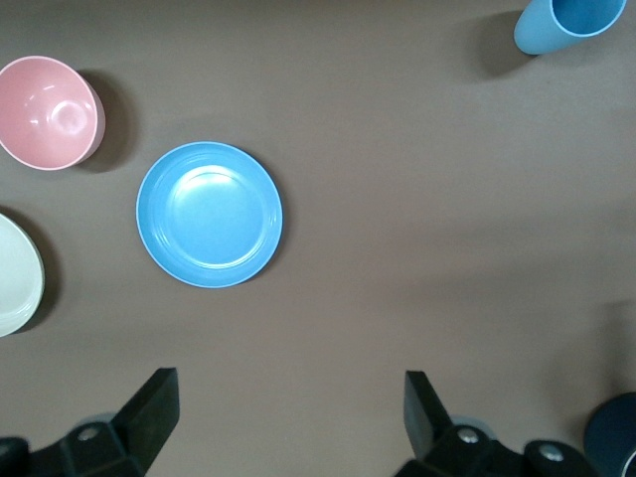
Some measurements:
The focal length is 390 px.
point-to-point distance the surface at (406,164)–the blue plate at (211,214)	27.8 centimeters
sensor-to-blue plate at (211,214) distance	53.6 centimeters
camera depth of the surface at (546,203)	52.6 centimeters
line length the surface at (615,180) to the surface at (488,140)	18.4 centimeters
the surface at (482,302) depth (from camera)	55.2 centimeters
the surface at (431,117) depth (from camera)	51.2 centimeters
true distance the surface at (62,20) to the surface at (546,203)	69.4 centimeters
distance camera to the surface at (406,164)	52.3 centimeters
